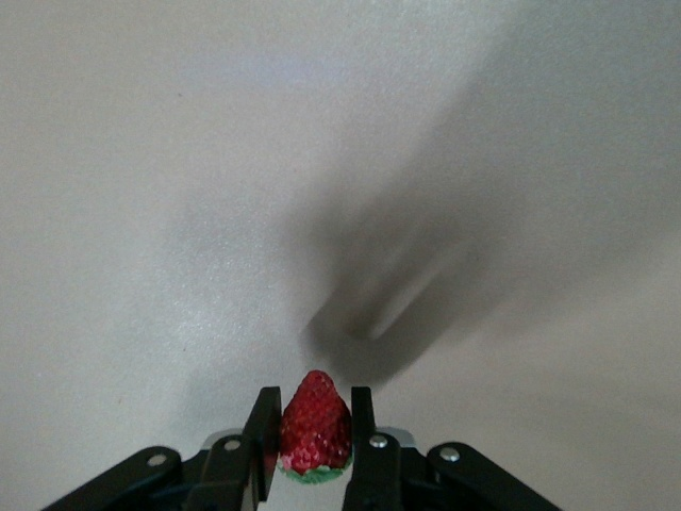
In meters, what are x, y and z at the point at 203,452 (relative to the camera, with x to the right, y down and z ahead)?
(-0.041, 0.057, 0.120)

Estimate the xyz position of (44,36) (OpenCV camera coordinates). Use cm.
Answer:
(-10.5, -7.7, 14.3)

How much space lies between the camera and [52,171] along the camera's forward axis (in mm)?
159

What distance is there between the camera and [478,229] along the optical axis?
0.151m

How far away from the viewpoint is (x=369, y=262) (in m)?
0.158

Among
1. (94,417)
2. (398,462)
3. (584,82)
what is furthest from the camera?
(94,417)

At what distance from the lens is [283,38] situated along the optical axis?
0.136 metres

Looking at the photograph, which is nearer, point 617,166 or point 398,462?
point 398,462

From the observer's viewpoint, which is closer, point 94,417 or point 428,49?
point 428,49

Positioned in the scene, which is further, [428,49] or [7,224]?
[7,224]

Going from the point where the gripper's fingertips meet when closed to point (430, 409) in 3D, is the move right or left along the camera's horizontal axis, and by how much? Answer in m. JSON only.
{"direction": "right", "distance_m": 0.049}

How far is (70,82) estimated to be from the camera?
0.148 meters

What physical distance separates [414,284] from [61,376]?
0.170 metres

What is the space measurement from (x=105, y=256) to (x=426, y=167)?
0.436ft

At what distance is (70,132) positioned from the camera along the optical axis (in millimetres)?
153

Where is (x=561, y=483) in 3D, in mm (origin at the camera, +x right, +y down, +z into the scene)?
(99, 103, 185)

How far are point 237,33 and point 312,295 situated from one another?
9.7 cm

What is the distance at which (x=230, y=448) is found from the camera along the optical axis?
114 mm

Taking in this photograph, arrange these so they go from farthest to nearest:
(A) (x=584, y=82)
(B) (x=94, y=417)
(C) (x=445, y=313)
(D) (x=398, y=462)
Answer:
(B) (x=94, y=417) > (C) (x=445, y=313) > (A) (x=584, y=82) > (D) (x=398, y=462)

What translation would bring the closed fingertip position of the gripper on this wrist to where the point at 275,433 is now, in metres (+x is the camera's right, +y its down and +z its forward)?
(-0.013, 0.002, -0.021)

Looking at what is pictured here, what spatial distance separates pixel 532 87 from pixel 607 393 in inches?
4.93

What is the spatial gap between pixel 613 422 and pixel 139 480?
0.588ft

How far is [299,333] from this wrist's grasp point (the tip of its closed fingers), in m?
0.030

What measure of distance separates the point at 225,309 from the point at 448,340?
0.305ft

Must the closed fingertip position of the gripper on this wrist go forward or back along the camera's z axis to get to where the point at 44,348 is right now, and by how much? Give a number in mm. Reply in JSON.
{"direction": "forward", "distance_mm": 24}

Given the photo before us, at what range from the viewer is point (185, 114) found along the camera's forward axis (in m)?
0.147

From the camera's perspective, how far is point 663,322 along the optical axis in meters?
0.155
